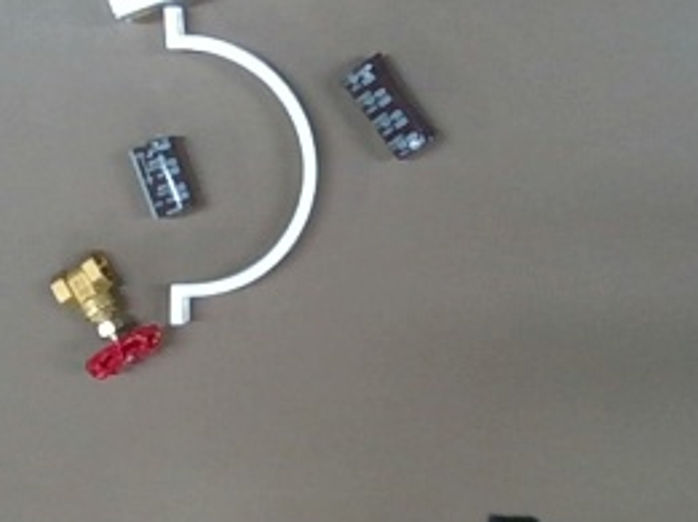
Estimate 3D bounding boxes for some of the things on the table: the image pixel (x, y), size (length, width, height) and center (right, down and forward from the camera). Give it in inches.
1. brass valve: [92, 285], [2.0, 1.5, 0.9], [-6.2, 0.8, 25.8] in

